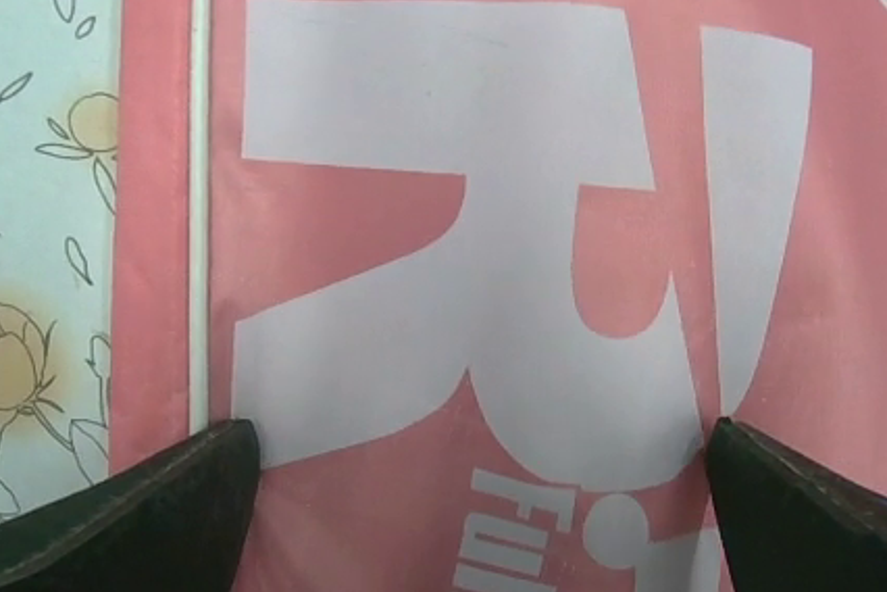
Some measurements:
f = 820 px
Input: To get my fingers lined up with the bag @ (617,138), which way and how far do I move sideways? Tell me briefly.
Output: Roughly 26 mm to the right for the bag @ (617,138).
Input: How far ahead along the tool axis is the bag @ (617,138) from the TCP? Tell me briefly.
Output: Approx. 47 mm.
